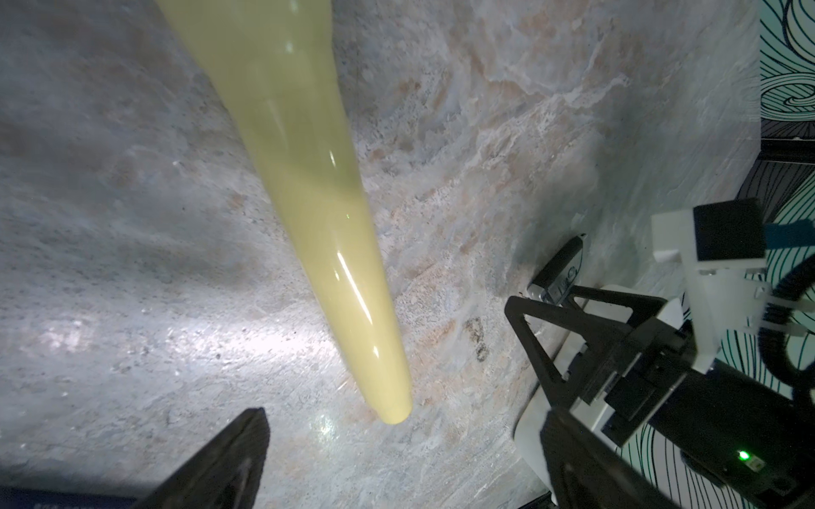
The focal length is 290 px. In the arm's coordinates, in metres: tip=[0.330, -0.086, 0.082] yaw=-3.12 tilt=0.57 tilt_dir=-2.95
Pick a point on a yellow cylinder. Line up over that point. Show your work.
Yellow cylinder: at (259, 45)
Spot straight below the gripper: (348, 343)
Gap right in the picture ≈ -0.021 m
Gap up in the picture ≈ 0.103 m
Picture right, in the arm's axes = (cos(yaw), sin(yaw)) = (cos(-3.12), sin(-3.12)) = (-1.000, -0.022)
Picture up, in the arm's axes = (-sin(yaw), cos(yaw)) = (0.022, -1.000)
Move = gap right × picture right + gap up × picture up = -0.021 × (-1.000, -0.022) + 0.103 × (0.022, -1.000) = (0.023, -0.103) m
Target = tip + move = (0.330, -0.086) + (0.023, -0.103) = (0.353, -0.189) m
Length of the move = √(0.023² + (-0.103)²) = 0.106 m
Lined up already (within 0.02 m)? 0.106 ≥ 0.02, so no
